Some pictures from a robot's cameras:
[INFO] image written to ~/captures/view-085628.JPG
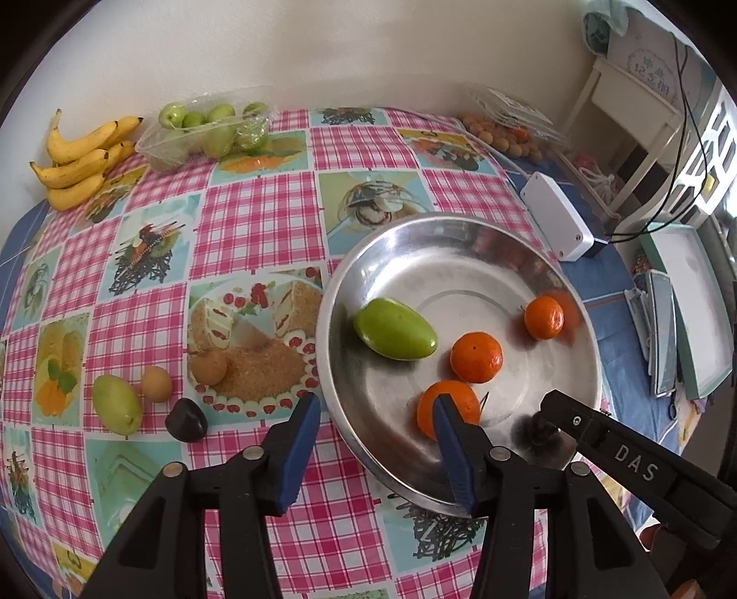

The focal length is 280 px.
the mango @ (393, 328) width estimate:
3.6 centimeters.
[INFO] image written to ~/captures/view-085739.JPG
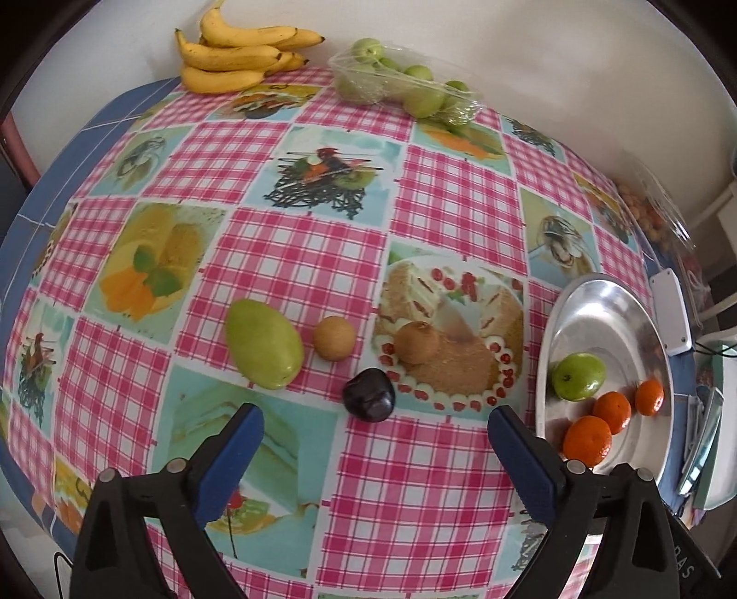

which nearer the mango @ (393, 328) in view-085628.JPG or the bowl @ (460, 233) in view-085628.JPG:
The mango.
